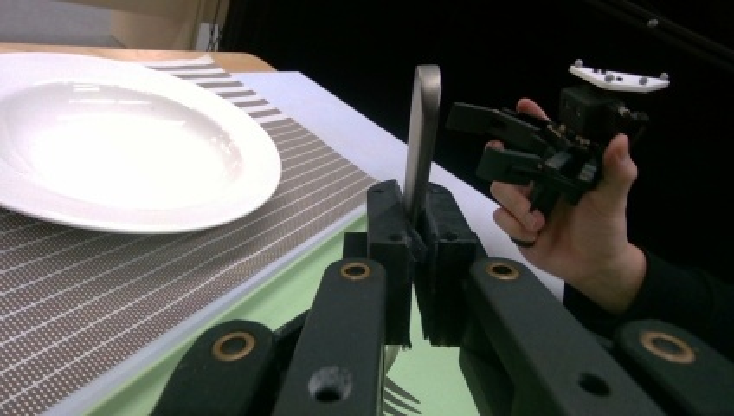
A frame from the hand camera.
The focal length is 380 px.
[request] Estimate the depth separation of point (575, 253) relative to point (317, 359). In centimetres, please. Roughly is fine. Answer in JSON.
[reply] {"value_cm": 28}
[request] Where along the depth axis is point (75, 319), counting from the camera in centimetres? Roughly is fine. Answer in JSON.
[reply] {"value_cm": 18}
[request] Tell me if point (331, 51) is farther away than point (502, 125). Answer in JSON.
[reply] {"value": true}
[request] what is distance of point (270, 233) to the camera
In centimetres, please. Roughly is fine. Answer in JSON.
[reply] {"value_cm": 29}
